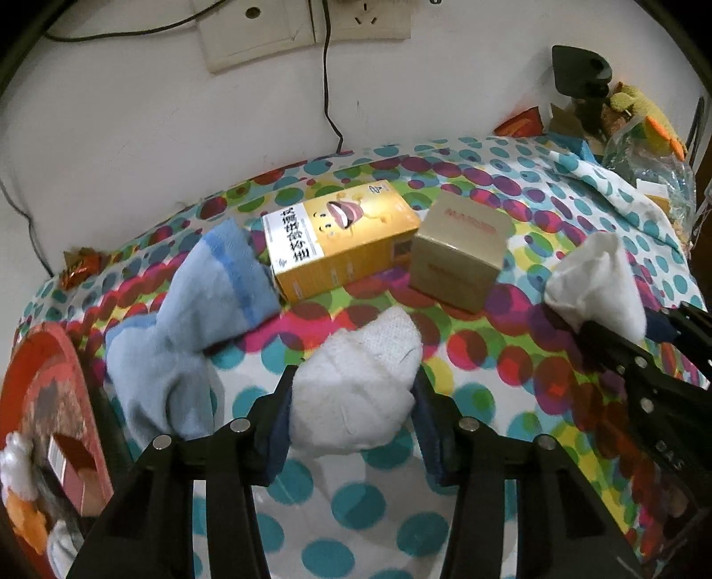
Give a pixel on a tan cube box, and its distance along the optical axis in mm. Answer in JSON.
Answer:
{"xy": [459, 253], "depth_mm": 115}

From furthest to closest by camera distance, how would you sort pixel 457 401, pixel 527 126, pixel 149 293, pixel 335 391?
pixel 527 126, pixel 149 293, pixel 457 401, pixel 335 391

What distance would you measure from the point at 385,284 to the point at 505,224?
0.250 feet

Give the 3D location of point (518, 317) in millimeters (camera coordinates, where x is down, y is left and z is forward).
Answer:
(9, -96, 141)

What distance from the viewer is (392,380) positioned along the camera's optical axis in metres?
0.091

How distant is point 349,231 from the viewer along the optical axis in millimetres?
141

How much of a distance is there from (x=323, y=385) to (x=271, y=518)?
0.080 meters

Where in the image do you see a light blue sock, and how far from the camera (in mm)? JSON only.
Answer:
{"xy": [204, 303], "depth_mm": 119}

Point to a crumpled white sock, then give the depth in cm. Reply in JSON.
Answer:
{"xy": [369, 351], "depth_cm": 9.7}

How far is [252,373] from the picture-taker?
0.136 m

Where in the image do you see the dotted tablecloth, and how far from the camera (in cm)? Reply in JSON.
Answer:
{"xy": [356, 504], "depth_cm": 9.9}

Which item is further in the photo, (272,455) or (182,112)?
(182,112)

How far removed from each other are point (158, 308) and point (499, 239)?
0.719 ft

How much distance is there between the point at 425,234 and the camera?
4.74 inches

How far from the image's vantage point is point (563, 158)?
0.634 feet

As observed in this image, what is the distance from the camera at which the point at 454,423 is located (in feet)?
0.236

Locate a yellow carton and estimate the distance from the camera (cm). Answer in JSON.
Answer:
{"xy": [342, 236], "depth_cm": 14.0}

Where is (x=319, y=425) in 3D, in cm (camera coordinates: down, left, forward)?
(4.0, 1.2, 8.2)

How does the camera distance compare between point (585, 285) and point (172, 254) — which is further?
point (172, 254)

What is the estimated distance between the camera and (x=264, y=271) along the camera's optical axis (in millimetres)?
139

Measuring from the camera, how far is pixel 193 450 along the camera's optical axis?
0.062m

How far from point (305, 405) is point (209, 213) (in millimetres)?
202
